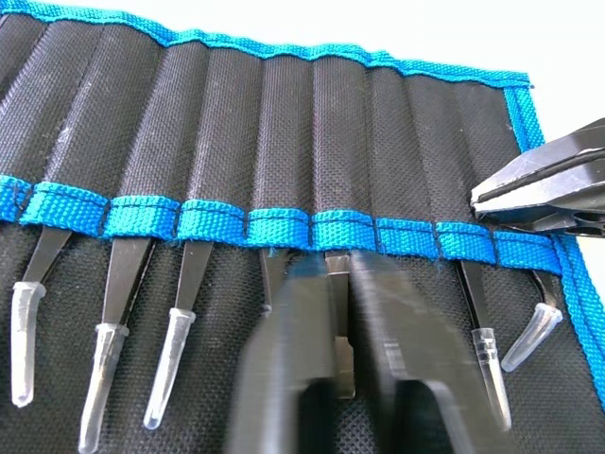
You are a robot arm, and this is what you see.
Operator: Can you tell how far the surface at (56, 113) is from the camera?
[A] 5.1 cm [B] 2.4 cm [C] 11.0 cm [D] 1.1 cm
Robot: C
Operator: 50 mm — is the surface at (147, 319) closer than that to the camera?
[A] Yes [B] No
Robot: B
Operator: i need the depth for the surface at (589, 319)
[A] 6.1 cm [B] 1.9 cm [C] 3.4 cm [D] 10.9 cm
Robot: D
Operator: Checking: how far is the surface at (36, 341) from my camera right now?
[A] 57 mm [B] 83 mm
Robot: B
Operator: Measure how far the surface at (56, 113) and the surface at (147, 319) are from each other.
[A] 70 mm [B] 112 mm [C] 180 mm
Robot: A
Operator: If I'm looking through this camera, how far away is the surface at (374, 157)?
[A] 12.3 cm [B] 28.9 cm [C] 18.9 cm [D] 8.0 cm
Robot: A
